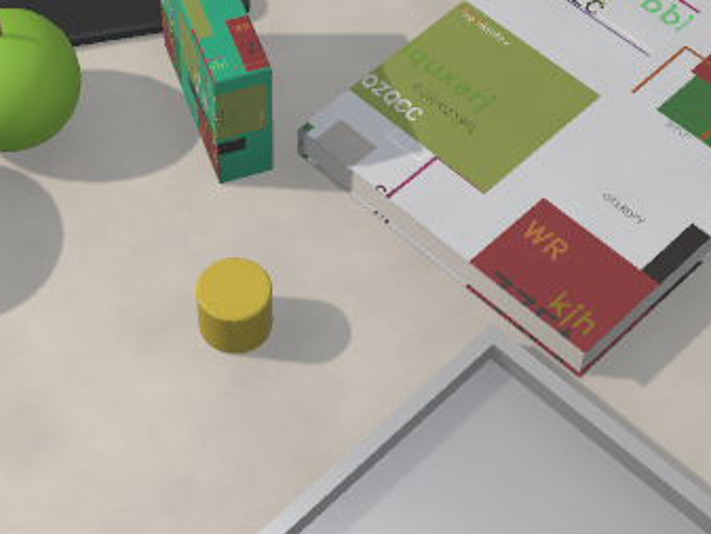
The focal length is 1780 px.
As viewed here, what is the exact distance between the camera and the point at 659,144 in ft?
2.600

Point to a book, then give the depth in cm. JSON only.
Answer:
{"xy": [608, 112], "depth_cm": 80.2}

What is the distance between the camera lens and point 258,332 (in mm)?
740

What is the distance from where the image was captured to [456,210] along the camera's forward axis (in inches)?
30.28

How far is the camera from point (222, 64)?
29.32 inches

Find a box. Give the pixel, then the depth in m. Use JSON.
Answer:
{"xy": [216, 55], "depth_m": 0.747}

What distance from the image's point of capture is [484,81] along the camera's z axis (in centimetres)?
81.0

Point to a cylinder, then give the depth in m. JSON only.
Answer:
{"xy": [235, 304], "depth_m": 0.729}
